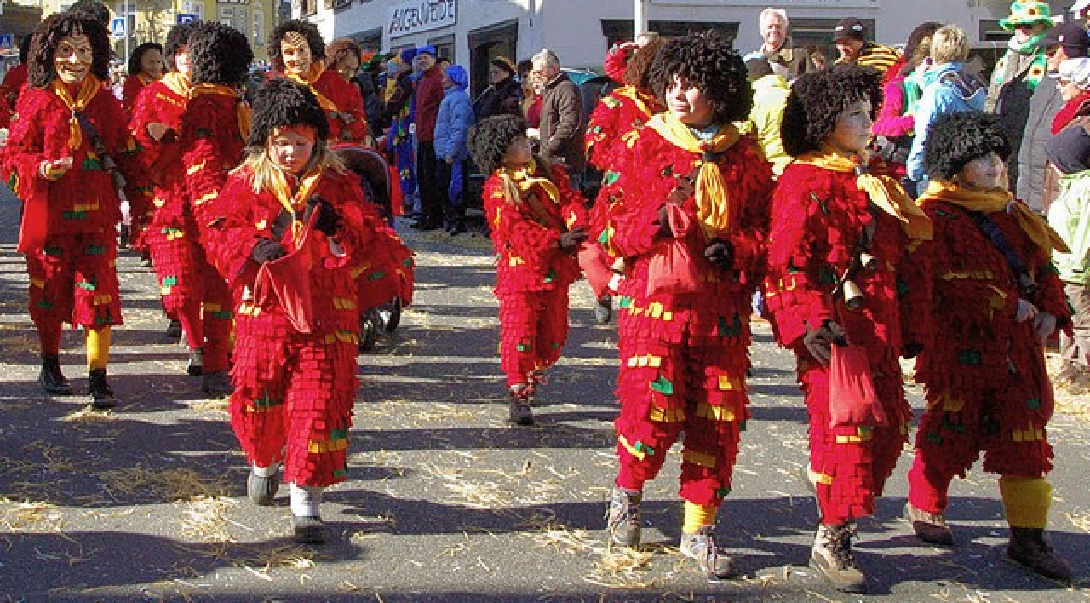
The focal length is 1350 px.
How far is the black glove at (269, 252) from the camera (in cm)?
523.0
